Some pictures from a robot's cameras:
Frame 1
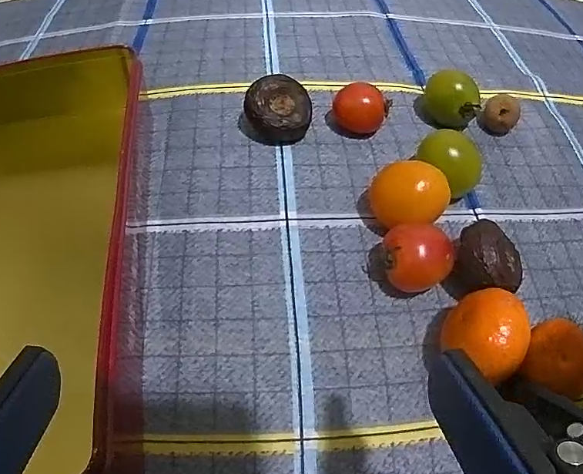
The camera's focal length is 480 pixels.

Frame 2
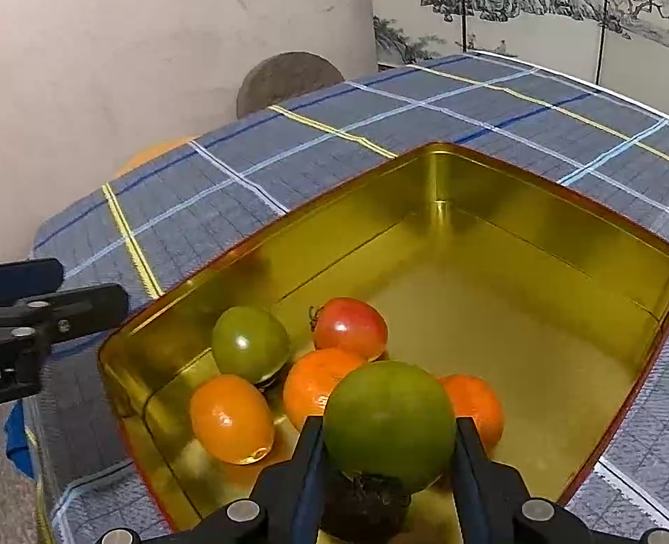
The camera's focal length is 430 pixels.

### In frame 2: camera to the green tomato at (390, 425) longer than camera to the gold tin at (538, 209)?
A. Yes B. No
B

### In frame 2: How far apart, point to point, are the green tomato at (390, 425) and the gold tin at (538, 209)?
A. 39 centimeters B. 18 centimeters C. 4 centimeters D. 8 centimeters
B

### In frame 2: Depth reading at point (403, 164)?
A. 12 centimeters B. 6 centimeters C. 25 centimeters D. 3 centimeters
C

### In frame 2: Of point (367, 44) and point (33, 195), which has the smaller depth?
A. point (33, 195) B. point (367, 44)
A

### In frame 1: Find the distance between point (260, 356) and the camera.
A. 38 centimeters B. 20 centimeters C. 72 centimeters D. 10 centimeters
B

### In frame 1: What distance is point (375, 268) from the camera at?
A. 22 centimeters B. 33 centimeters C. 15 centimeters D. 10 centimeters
A

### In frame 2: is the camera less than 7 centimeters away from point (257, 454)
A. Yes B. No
B

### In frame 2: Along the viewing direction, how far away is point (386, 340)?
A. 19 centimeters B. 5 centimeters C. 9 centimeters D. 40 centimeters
A

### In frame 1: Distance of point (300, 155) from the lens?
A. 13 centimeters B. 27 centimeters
B

